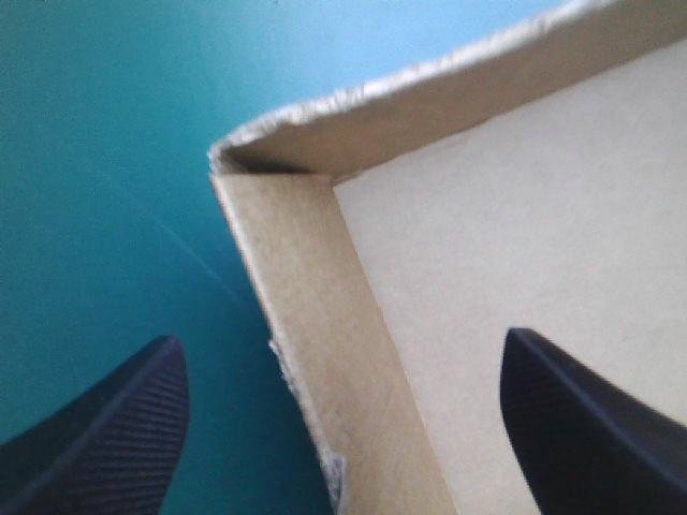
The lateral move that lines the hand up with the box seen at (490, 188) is 66 millimeters to the right.
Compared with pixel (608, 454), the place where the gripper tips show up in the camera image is higher.
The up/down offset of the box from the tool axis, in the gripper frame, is 7 millimeters up.
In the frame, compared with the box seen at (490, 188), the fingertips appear lower.
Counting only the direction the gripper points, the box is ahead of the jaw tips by 124 millimeters.
